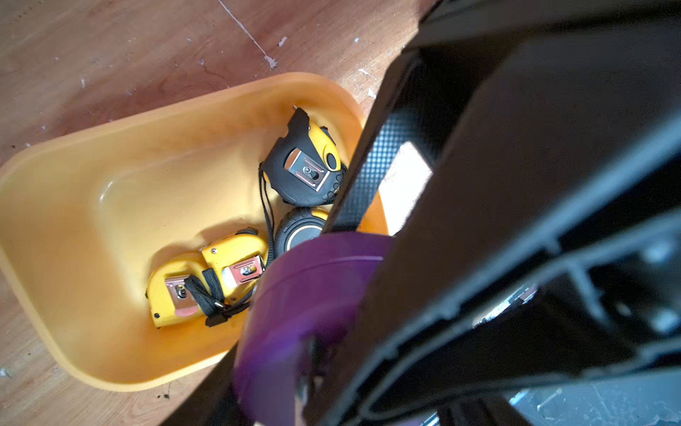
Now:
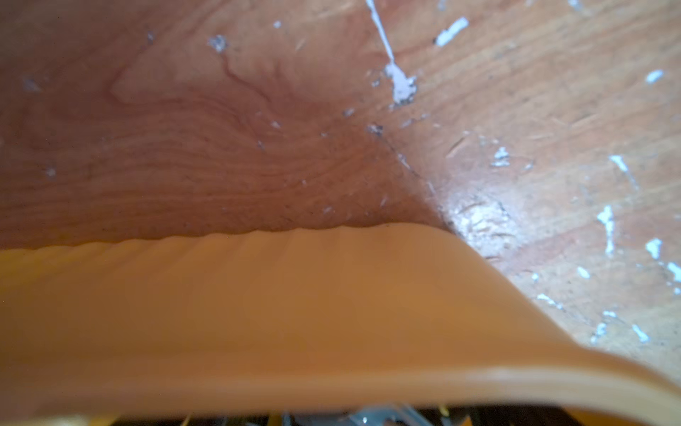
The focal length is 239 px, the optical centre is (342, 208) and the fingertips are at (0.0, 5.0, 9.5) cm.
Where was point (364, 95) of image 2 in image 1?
[259, 68]
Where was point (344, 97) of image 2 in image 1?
[252, 70]
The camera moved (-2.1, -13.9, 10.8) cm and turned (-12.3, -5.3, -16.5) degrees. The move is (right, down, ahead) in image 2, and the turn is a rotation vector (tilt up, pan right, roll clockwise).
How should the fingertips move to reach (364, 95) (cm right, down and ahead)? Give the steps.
Same point in image 1: (259, 68)
Lens distortion: small, but non-square pixels can throw off triangulation
Depth by eye ≈ 7.9 cm
Right of the camera ≈ 0.8 cm
Down from the camera ≈ -3.5 cm
From the fingertips = (right, down, depth) − fingertips = (0.8, -3.5, 7.9) − (0.0, 5.0, 9.5) = (0.8, -8.5, -1.6) cm
Would the fingertips close on that exact spot? no
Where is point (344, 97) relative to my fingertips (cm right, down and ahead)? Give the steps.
Same point in image 1: (252, 70)
Lens distortion: small, but non-square pixels can throw off triangulation
Depth by eye ≈ 7.9 cm
Right of the camera ≈ 0.1 cm
Down from the camera ≈ -3.5 cm
From the fingertips = (right, down, depth) − fingertips = (0.1, -3.5, 7.9) − (0.0, 5.0, 9.5) = (0.1, -8.5, -1.6) cm
Would the fingertips close on that exact spot? no
